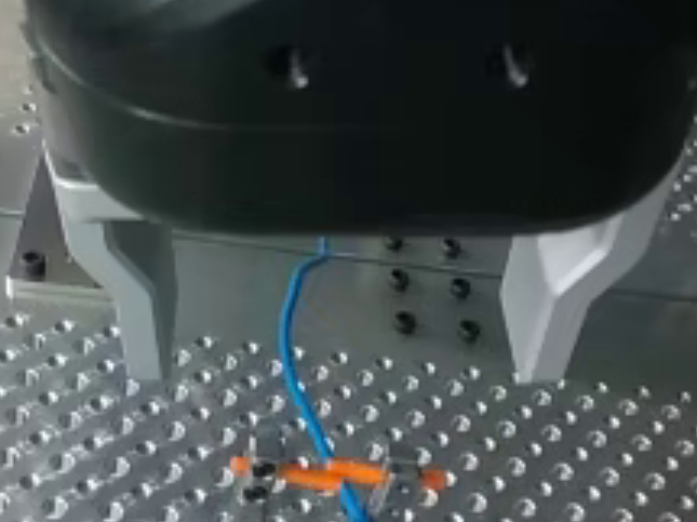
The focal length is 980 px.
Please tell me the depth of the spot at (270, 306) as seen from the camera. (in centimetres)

about 44.6 cm

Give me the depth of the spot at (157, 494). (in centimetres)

about 35.6 cm

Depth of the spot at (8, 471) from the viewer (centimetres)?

about 34.9 cm

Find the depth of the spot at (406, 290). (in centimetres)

about 47.6 cm

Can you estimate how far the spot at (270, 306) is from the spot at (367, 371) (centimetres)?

about 5.4 cm

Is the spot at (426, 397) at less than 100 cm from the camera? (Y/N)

Y

